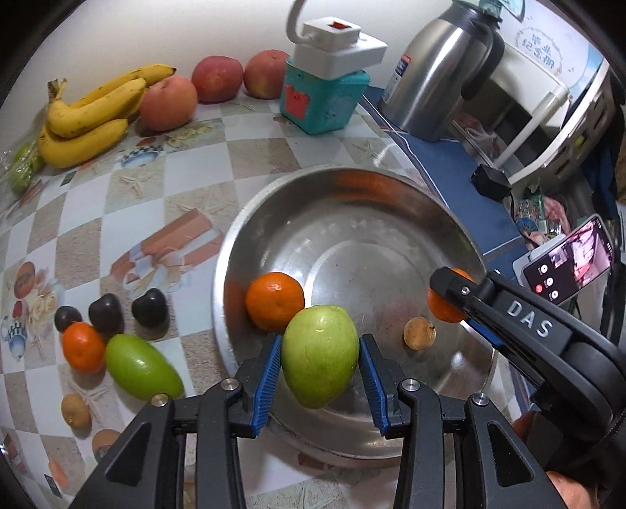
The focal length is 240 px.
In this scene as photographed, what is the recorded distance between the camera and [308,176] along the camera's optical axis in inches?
6.83

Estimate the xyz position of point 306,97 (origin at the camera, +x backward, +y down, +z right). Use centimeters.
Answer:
(-20.1, -18.7, -1.1)

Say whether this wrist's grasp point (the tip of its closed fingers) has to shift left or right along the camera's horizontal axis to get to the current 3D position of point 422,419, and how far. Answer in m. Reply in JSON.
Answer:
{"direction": "right", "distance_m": 0.032}

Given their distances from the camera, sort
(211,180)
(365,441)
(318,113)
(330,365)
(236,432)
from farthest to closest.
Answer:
(318,113)
(211,180)
(365,441)
(330,365)
(236,432)

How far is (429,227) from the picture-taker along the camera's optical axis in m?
0.211

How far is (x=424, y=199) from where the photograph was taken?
20.2cm

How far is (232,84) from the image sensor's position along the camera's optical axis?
0.723 feet

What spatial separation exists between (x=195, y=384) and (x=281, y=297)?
0.082 meters

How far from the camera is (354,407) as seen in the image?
147mm

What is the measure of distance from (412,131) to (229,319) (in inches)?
14.45

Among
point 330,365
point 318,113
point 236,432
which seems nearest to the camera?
point 236,432

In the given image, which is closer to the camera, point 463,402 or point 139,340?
point 463,402

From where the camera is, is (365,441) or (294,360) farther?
(365,441)

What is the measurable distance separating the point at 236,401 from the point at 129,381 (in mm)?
83

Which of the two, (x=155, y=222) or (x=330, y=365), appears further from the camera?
(x=155, y=222)

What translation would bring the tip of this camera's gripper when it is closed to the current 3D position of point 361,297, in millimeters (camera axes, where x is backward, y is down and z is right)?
(-51, -18, 34)

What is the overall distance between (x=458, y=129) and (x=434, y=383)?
0.521 m

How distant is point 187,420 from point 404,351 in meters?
0.157

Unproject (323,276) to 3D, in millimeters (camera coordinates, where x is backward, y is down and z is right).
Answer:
(-180, 1, 5)

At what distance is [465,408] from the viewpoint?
0.209 ft

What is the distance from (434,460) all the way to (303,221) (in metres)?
0.176

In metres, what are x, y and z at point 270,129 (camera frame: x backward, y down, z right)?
(-0.232, -0.164, -0.052)

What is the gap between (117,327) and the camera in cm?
11.7

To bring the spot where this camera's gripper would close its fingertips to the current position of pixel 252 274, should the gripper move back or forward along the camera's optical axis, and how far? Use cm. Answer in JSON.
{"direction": "forward", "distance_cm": 2.4}

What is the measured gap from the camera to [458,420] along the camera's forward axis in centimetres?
6.0

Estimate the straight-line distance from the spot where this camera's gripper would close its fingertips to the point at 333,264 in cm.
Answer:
7.1

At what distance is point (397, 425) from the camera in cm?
6.1
